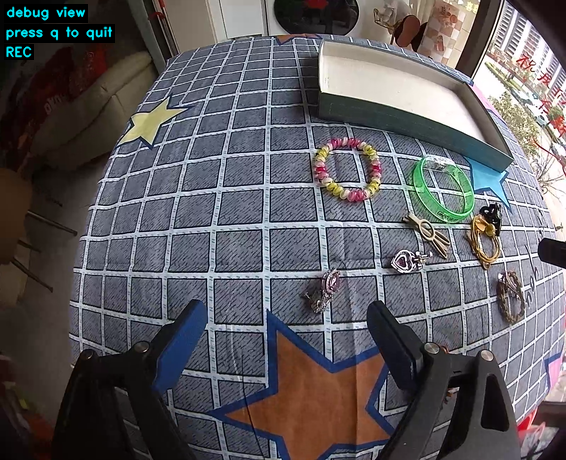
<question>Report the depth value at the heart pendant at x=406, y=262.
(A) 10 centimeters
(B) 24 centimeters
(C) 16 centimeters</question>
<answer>C</answer>
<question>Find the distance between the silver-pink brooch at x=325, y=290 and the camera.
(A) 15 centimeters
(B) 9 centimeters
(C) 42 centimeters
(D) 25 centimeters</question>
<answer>A</answer>
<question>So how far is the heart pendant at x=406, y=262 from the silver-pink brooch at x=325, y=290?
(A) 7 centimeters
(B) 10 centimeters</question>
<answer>A</answer>
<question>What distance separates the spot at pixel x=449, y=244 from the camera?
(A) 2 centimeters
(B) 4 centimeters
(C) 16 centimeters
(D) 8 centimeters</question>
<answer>C</answer>
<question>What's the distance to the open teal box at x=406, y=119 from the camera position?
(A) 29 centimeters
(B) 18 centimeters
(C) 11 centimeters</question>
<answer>B</answer>
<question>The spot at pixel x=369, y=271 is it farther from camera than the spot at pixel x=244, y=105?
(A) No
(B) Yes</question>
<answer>A</answer>
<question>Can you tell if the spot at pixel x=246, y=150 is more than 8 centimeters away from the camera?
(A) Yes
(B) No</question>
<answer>A</answer>
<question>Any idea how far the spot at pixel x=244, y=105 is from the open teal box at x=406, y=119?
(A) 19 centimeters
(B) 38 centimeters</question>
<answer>A</answer>
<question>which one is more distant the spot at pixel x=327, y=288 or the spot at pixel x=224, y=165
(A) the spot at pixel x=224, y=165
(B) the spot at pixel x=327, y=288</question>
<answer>A</answer>
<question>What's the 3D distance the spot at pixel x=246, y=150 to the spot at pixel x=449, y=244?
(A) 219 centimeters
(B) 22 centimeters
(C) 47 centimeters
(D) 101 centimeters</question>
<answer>B</answer>
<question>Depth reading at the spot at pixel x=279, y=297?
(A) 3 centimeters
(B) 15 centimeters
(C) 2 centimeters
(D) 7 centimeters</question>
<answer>B</answer>
